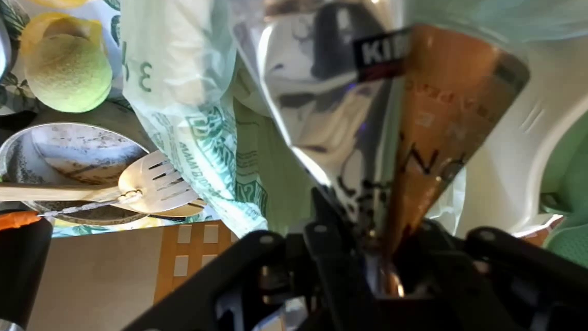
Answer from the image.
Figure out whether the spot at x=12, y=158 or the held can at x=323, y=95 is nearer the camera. The held can at x=323, y=95.
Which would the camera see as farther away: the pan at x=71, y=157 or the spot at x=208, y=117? The pan at x=71, y=157.
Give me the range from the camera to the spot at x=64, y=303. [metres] ~1.324 m.
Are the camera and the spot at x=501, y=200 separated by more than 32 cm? No.
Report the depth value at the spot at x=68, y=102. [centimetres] ~31.9 cm.
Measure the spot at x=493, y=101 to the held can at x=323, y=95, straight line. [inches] ~2.0 in.
